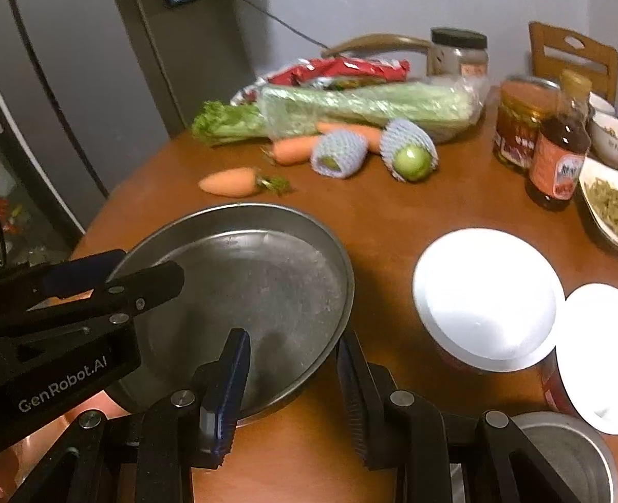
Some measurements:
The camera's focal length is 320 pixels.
What distance is the surface at (520, 191) from the camera at in centimetres? Answer in JSON.
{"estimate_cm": 30.8}
How far does the surface at (64, 265) lie from the point of view of this shot in centimetres? Answer in JSON.
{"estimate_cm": 13.3}
How far into the scene is the surface at (240, 141), counting from the camera in centimetres? Answer in JSON.
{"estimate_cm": 47.2}
